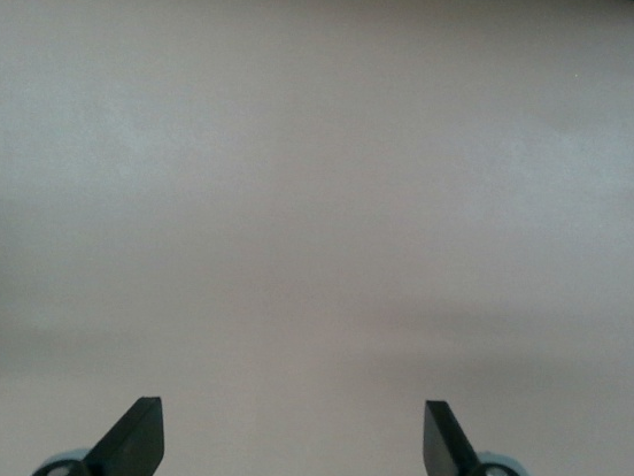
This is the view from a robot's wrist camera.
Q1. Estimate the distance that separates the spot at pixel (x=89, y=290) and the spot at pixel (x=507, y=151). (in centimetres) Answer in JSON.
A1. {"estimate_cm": 54.3}

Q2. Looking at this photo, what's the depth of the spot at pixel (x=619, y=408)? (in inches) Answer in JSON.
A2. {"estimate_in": 22.5}

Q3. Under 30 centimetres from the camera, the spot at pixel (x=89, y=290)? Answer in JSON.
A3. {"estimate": false}

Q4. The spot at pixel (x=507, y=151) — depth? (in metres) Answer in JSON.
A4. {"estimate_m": 0.550}

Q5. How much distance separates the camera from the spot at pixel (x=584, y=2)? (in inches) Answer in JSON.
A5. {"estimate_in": 21.3}

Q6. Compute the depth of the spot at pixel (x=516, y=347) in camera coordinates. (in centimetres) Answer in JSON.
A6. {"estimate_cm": 56.4}

